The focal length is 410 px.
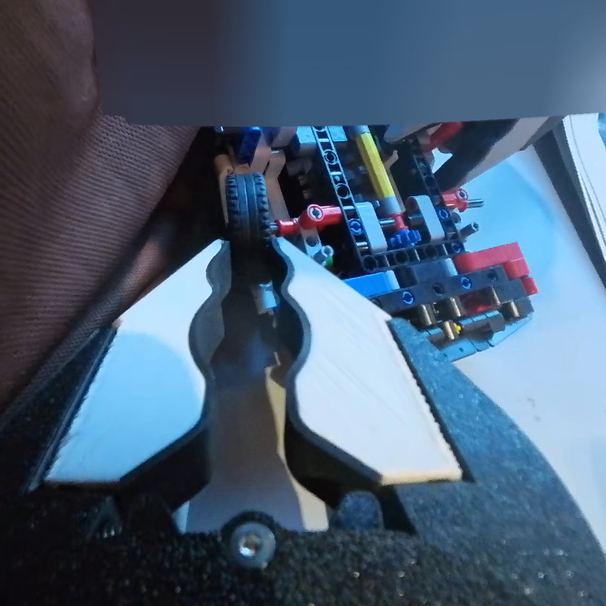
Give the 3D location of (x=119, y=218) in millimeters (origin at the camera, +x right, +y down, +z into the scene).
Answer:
(-63, -29, 129)

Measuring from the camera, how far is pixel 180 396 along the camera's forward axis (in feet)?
0.25

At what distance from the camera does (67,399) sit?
7.2 centimetres

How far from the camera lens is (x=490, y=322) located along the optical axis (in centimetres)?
17.5

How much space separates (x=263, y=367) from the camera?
0.605 feet

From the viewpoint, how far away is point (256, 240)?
0.14 m

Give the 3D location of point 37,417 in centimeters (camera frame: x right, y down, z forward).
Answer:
(-4.8, 2.0, 6.8)

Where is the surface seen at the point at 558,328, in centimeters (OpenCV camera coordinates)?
(15.3, 1.5, 27.1)

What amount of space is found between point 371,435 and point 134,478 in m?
0.04

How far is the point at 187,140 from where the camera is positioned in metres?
0.15

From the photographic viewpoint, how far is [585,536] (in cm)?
6.3

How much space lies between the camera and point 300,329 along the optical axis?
0.10 meters

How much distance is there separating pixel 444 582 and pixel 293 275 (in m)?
0.08

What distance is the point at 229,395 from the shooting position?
0.17 meters

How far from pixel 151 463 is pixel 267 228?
0.303ft

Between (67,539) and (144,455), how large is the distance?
1.5 centimetres
